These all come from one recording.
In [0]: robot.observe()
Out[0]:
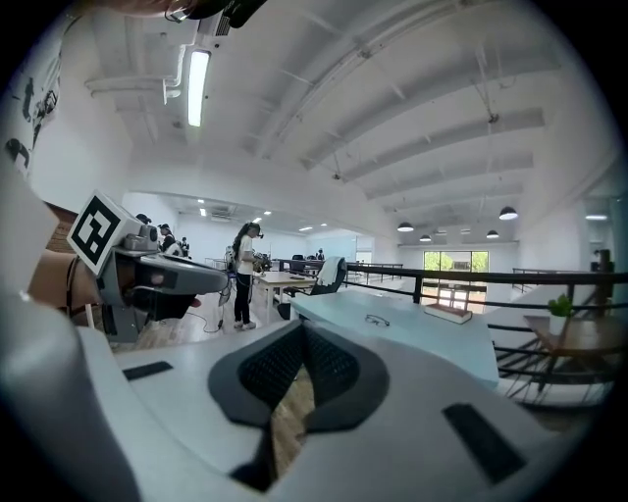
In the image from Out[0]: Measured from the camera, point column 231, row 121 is 2.19 m away.
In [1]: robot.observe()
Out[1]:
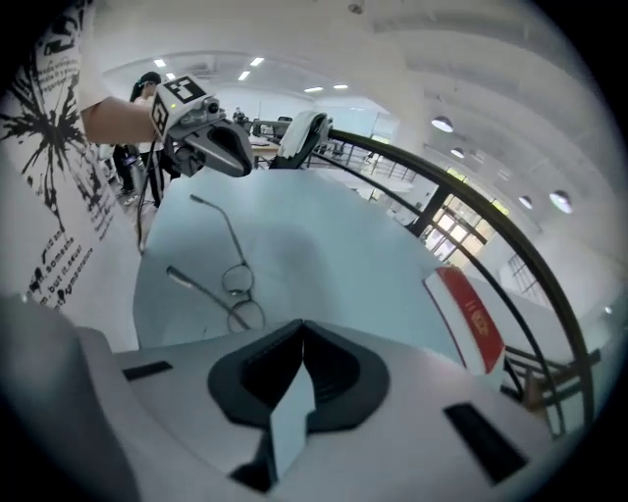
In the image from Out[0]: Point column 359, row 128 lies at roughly 2.46 m from the camera.
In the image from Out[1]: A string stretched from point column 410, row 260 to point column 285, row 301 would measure 0.39 m.
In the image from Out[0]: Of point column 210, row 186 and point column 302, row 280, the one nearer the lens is point column 302, row 280.
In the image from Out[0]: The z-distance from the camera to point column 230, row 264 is 1.92 m.
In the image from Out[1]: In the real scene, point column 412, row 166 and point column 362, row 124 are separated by 5.91 m, point to point.
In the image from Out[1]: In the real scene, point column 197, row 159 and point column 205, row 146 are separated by 0.03 m, point to point.
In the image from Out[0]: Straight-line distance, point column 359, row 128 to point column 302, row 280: 3.19 m.
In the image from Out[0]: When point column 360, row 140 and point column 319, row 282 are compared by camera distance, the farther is point column 360, row 140.
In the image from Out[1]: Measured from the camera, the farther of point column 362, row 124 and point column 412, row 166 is point column 362, row 124.
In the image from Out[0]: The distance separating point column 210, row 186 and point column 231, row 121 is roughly 1.42 m.
